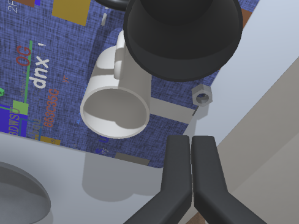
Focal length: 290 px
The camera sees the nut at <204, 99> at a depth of 38.2 centimeters.
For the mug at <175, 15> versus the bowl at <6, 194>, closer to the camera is the mug.
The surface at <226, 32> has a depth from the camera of 23.6 centimeters.
